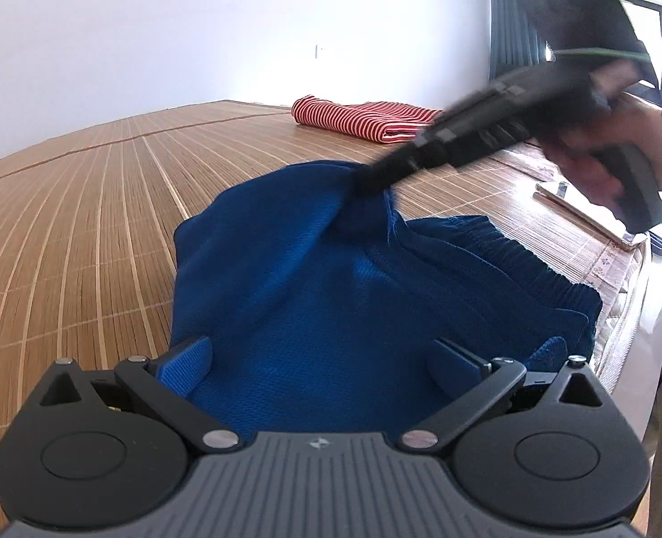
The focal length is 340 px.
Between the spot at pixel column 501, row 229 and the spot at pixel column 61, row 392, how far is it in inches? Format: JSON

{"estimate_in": 12.6}

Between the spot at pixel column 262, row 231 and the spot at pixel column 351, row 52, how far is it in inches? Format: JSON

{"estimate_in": 88.3}

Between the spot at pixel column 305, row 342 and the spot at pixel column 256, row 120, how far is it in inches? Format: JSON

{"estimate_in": 29.7}

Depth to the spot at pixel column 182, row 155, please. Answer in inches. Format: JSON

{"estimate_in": 18.0}

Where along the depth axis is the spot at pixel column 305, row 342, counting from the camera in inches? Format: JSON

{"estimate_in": 5.4}

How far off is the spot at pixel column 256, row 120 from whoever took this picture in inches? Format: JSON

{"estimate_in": 29.7}

